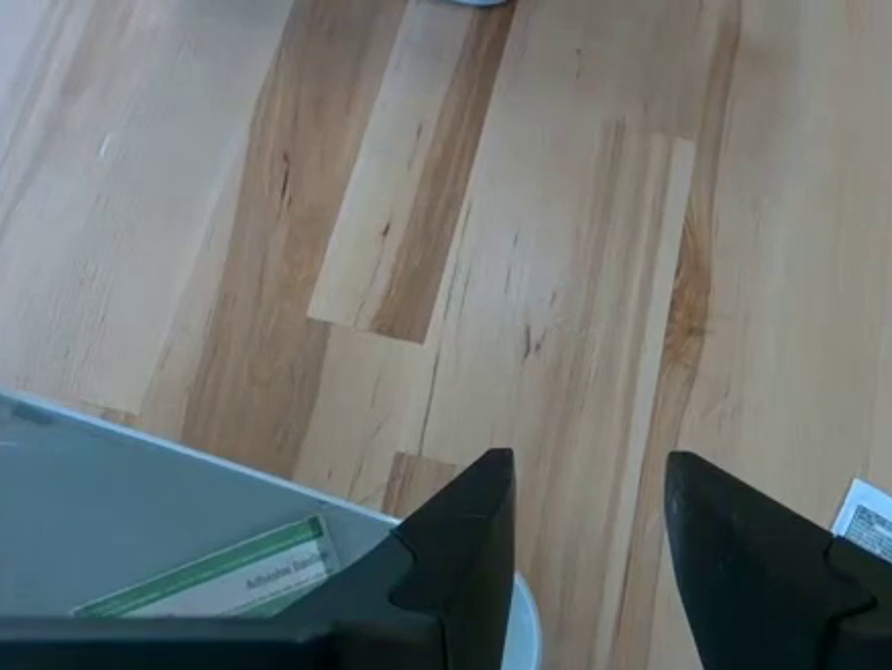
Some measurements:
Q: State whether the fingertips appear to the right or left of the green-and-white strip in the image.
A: Right
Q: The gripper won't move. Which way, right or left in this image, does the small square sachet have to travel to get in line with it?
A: Left
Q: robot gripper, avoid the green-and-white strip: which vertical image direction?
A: Up
